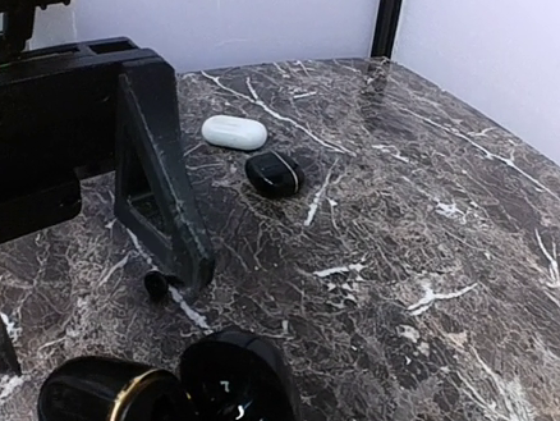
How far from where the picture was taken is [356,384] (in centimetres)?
24.0

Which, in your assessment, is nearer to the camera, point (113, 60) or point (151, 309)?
point (113, 60)

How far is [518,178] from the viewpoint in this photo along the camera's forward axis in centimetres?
45.4

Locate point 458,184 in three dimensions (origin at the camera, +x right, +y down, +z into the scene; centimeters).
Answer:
(18.4, -2.8, 42.7)

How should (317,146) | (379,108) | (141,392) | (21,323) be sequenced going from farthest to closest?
(379,108) → (317,146) → (21,323) → (141,392)

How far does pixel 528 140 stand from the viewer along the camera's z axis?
55.9 centimetres

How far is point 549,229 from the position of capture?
1.251ft

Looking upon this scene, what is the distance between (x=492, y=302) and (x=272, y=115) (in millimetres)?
324

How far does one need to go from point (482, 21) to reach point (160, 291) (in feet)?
1.986

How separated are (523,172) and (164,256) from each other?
18.46 inches

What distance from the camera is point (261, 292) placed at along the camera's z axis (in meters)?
0.293

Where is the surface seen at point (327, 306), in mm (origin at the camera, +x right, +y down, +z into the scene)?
(32, 64, 287)

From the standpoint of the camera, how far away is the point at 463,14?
2.018 feet

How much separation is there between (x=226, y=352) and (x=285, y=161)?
309 millimetres

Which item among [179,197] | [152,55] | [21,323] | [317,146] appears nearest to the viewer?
[179,197]

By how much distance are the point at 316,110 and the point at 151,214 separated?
0.408 metres

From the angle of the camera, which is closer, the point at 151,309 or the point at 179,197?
the point at 179,197

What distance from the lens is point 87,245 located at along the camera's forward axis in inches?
12.32

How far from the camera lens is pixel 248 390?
8.2cm

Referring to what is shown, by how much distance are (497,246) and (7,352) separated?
0.370 metres

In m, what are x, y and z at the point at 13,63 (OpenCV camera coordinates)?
(-0.094, -0.053, 0.130)

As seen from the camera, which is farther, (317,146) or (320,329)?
(317,146)

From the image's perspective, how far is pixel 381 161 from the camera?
0.447m
